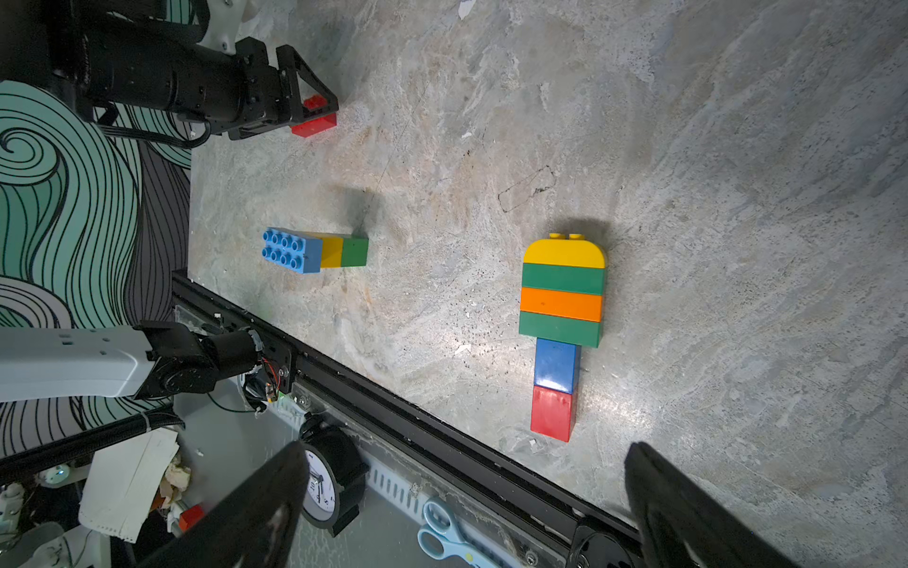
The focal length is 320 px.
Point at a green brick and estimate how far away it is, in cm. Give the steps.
Position in the image: (565, 330)
Opposite edges: (519, 323), (599, 335)
Size in pixels = √((599 - 519)² + (335 - 323)²) = 81 px
Physical size ≈ 6.2 cm
Depth = focal length × physical size / size in pixels = 320 × 6.2 / 81 = 24.5 cm
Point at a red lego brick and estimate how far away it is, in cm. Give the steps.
Position in the image: (553, 405)
Opposite edges: (545, 435), (557, 391)
Size in pixels = √((557 - 545)² + (435 - 391)²) = 46 px
Physical size ≈ 3.7 cm
Depth = focal length × physical size / size in pixels = 320 × 3.7 / 46 = 25.7 cm
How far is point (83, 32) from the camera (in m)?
0.216
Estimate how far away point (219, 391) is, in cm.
59.1
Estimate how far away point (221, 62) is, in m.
0.289
